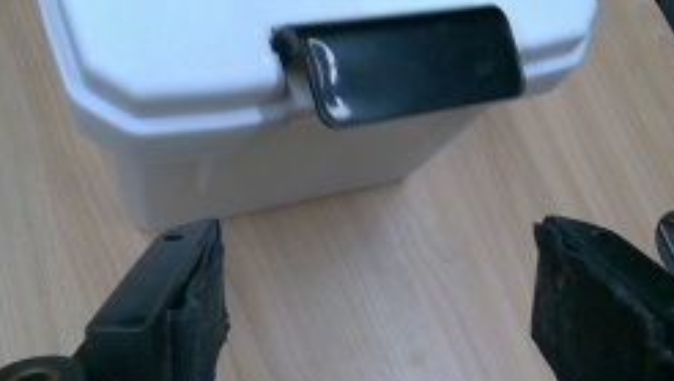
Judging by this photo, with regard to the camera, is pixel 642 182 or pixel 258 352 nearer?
pixel 258 352

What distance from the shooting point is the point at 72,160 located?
285 mm

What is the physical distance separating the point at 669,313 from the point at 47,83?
0.297 metres

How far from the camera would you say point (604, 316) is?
0.078 metres

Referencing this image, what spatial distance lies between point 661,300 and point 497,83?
111 mm

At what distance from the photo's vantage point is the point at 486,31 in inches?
6.95

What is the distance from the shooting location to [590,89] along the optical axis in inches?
15.61

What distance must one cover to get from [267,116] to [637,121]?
31.2cm

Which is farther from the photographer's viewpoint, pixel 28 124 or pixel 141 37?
pixel 28 124

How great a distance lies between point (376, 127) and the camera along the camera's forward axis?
0.765ft

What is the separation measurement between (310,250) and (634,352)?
0.236m

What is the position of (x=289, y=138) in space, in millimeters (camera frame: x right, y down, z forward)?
(-17, -19, 216)

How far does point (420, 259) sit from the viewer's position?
318 millimetres

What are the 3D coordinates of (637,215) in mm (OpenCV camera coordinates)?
(186, 16, 370)

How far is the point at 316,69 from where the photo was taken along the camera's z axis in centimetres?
15.9

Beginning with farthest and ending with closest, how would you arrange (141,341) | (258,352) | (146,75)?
(258,352) > (146,75) > (141,341)

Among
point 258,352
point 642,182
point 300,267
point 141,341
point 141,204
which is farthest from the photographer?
point 642,182

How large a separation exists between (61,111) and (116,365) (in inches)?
10.11

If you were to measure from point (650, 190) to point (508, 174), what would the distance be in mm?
103

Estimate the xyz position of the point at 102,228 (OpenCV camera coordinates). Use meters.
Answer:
(-0.110, 0.018, 0.277)

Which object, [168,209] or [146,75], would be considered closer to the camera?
[146,75]

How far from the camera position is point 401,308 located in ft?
1.001

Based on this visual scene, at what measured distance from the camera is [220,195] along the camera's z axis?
258 mm
